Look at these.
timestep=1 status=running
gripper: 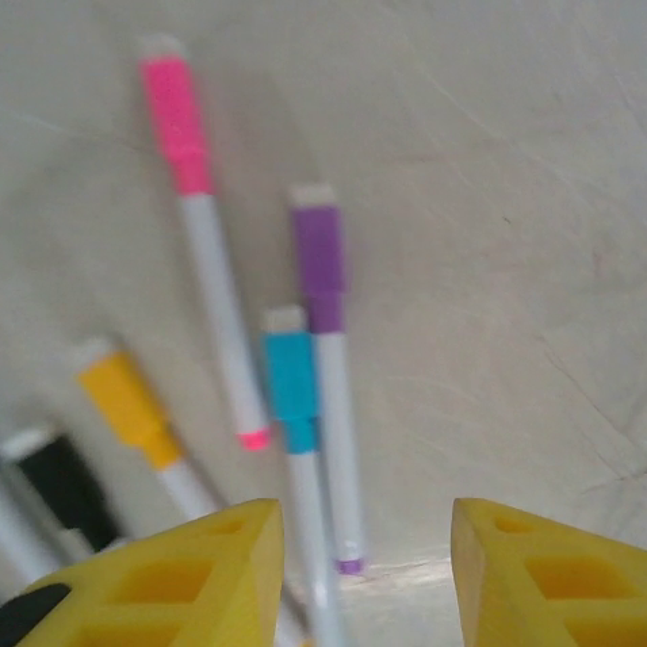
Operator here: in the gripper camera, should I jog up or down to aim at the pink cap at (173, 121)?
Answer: Up
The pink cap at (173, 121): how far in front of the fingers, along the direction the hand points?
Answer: 79 mm
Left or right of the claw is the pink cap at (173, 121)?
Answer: Left
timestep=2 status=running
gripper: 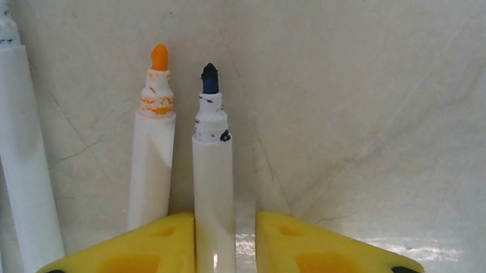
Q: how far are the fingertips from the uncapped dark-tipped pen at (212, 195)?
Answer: 17 mm
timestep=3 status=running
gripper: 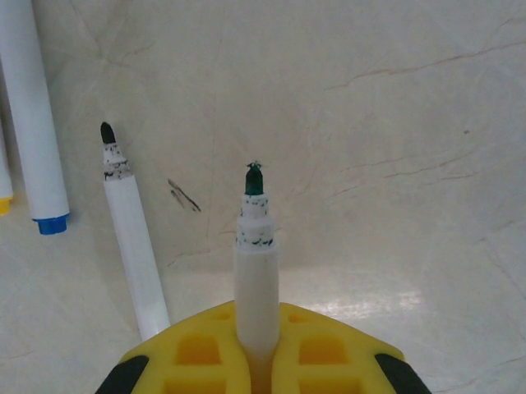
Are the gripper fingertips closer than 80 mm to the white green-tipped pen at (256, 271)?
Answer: Yes
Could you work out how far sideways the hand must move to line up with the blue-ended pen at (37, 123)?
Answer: Left: 66 mm
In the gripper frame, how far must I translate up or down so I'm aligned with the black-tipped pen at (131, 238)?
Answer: Up: 17 mm
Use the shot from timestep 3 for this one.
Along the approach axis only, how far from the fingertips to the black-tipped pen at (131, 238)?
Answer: 17 mm
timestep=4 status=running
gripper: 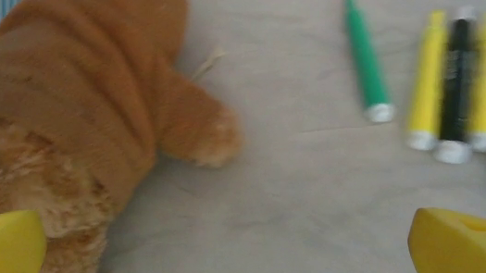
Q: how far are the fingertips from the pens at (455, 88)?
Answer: 199 mm
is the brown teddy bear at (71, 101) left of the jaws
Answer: Yes
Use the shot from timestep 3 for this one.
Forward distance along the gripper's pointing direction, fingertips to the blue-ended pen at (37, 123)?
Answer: 27 mm
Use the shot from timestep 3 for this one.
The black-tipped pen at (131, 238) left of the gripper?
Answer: Yes
